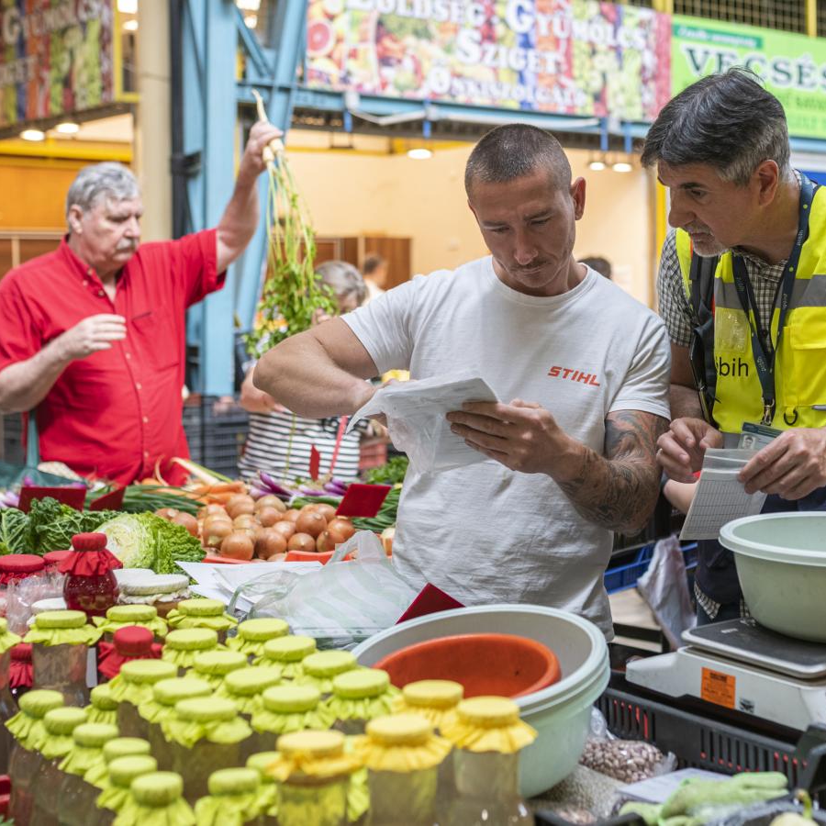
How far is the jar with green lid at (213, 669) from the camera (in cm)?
154.4
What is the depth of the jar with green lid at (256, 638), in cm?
168.7
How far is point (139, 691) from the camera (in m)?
1.499
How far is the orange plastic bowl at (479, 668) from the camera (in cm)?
182.5
